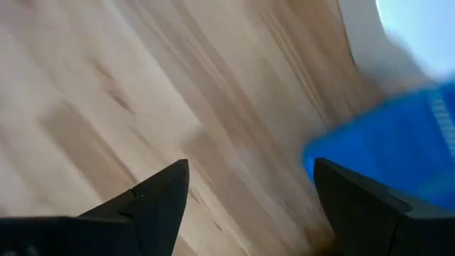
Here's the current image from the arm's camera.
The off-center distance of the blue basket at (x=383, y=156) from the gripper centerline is 14.3 cm right.
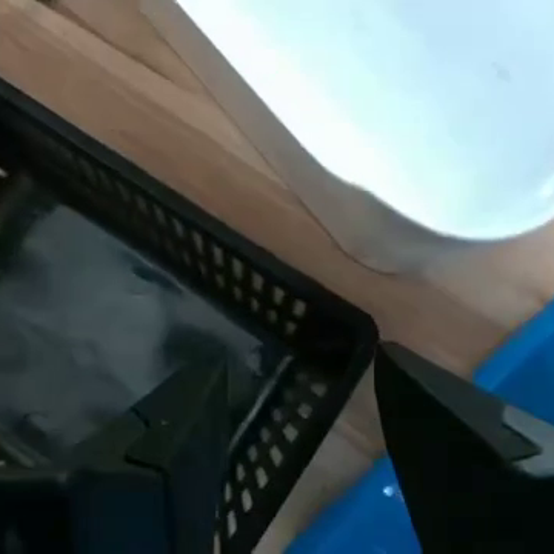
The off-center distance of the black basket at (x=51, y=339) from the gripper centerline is 8.8 cm left.
